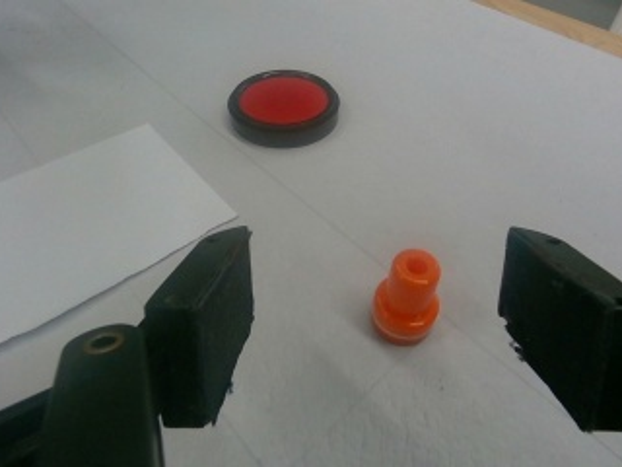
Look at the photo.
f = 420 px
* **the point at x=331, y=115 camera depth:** 0.25m.
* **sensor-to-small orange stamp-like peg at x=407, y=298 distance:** 0.15m.
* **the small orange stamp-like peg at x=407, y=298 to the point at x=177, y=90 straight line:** 0.23m.
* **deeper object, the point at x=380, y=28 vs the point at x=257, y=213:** The point at x=380, y=28.
